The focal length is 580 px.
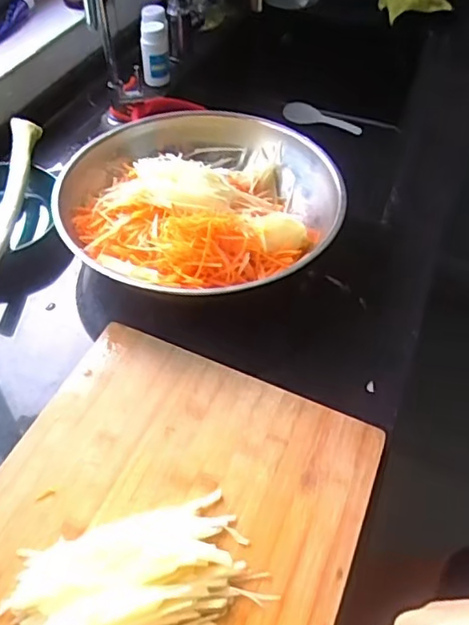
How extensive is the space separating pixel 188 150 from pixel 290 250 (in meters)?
0.21

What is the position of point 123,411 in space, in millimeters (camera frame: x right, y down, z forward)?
(-96, 85, 503)

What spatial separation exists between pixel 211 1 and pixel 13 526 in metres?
0.94

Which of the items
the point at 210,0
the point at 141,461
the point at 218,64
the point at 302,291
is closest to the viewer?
the point at 141,461

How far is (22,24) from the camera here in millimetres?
847

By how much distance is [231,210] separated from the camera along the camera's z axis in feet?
2.06

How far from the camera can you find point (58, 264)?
2.177 feet

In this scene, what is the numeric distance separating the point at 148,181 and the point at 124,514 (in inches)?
14.12

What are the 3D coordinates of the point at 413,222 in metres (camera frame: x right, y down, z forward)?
(0.218, -0.110, 0.712)

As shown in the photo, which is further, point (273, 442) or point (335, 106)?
point (335, 106)

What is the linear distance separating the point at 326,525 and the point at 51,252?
1.359 ft

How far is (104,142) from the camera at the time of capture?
0.69m

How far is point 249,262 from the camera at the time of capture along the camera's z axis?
608mm

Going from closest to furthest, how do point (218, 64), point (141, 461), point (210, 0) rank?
point (141, 461), point (210, 0), point (218, 64)

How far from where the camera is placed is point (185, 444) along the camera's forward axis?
19.04 inches

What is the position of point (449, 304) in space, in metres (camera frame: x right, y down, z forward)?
(0.542, -0.023, 1.497)

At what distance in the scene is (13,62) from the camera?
789mm

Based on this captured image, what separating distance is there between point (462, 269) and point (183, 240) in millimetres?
932

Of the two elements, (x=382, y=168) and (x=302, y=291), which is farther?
(x=382, y=168)

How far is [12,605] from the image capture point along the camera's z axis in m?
0.40

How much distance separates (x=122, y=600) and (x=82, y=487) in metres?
0.10

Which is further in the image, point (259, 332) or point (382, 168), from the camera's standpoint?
point (382, 168)

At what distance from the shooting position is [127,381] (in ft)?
1.71
